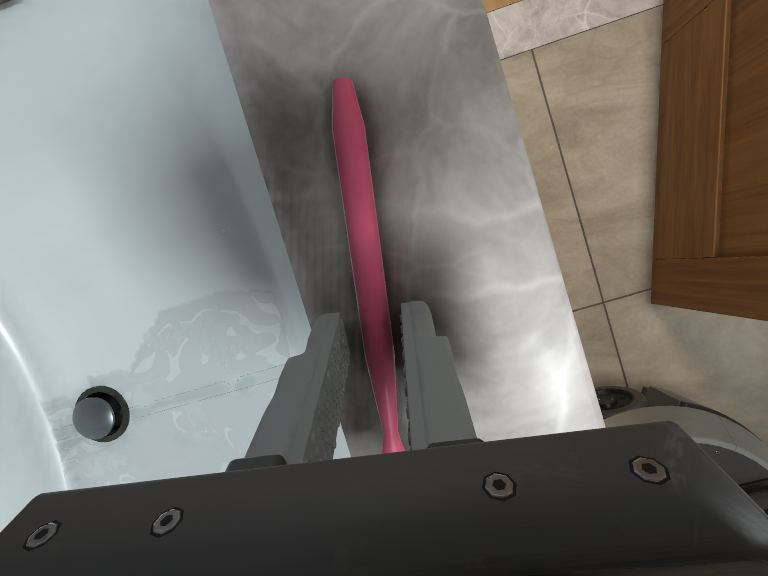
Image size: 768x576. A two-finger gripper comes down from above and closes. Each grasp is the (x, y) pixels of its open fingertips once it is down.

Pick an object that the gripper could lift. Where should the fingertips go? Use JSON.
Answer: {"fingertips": [[81, 386], [118, 443]]}

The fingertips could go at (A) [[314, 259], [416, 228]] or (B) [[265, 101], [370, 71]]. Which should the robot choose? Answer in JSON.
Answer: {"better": "A", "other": "off_balance"}

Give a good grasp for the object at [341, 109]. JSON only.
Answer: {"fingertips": [[326, 278], [412, 266]]}

